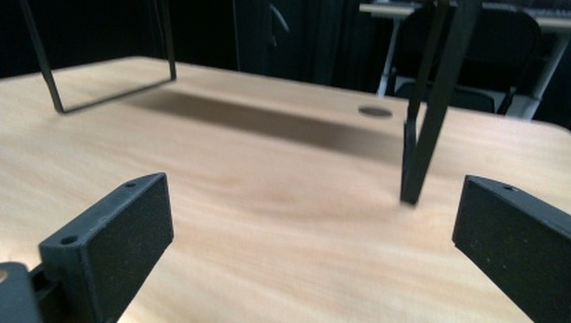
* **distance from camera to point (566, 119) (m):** 1.579
